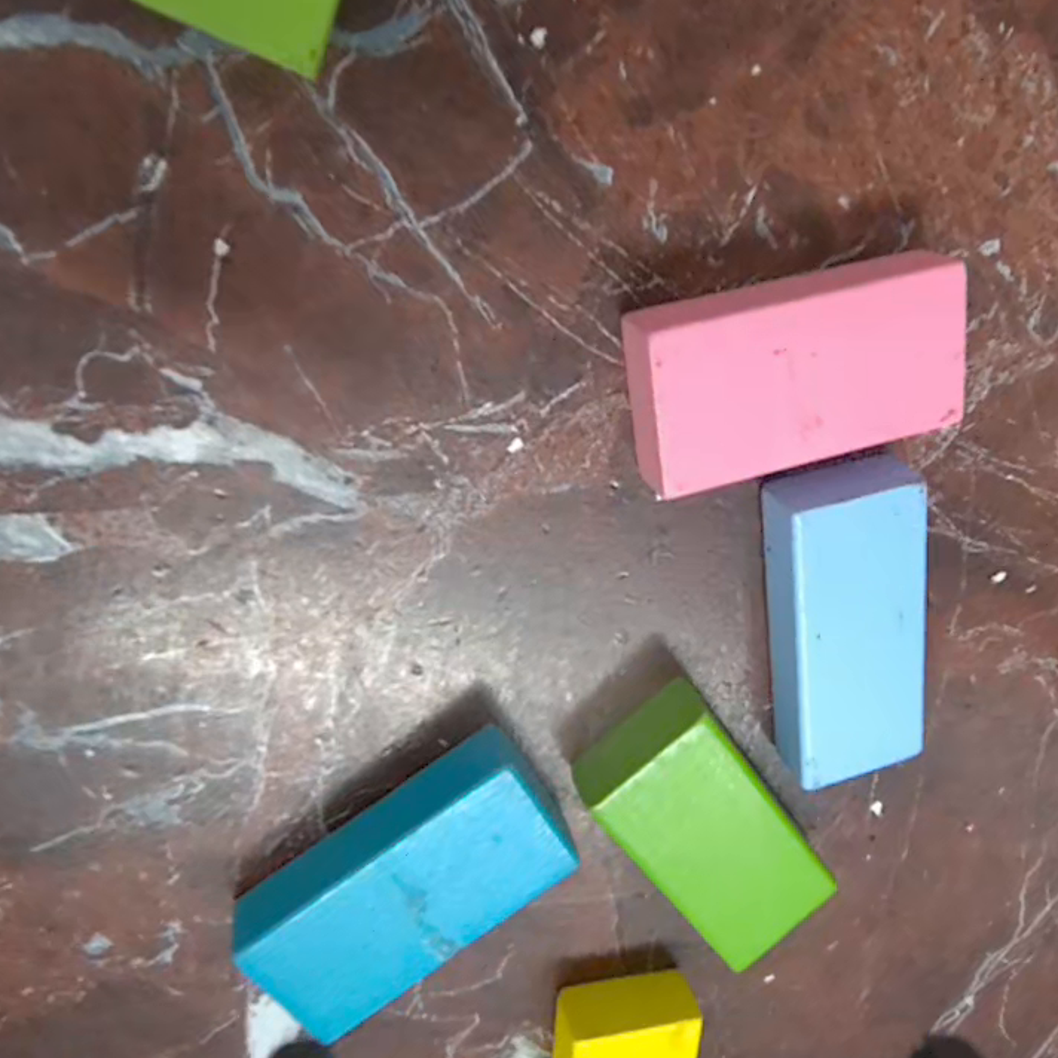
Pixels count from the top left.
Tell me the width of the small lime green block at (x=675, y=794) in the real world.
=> Close to 2.9cm.
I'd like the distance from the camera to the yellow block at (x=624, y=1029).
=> The depth is 21.8cm.
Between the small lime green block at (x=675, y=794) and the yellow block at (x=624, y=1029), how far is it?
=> Roughly 5.7cm in a straight line.
